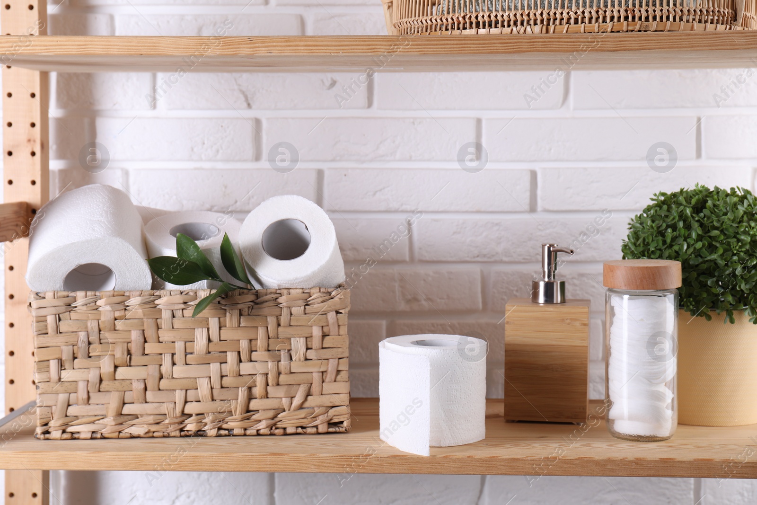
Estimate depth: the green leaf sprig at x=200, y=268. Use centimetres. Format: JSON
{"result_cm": 83.9}
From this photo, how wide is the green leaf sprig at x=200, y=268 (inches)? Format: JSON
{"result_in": 3.9}
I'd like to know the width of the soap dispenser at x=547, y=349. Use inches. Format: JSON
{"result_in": 3.4}
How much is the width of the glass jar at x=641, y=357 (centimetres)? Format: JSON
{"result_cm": 6.8}
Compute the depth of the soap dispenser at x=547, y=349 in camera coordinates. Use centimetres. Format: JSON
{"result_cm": 90.1}
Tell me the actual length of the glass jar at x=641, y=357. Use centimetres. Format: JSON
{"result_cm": 17.6}
